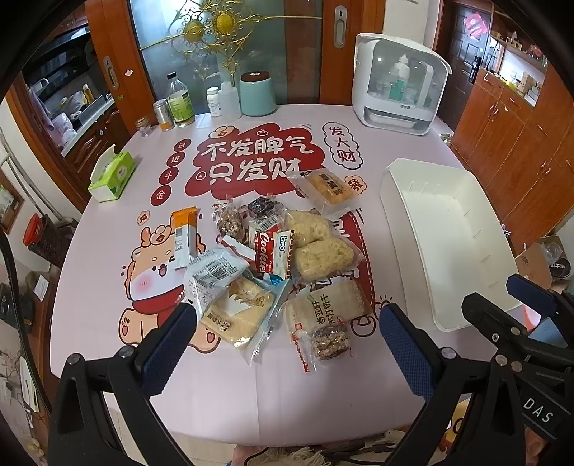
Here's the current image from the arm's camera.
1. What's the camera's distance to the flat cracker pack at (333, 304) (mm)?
299 millimeters or so.
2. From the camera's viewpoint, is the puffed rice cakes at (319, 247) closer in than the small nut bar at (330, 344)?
no
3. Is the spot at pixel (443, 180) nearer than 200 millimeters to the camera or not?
no
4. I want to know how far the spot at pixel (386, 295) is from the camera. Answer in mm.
Somewhere near 318 millimeters.
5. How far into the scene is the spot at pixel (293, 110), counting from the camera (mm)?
About 620 millimeters from the camera.
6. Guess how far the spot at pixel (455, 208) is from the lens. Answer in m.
Around 0.402 meters.
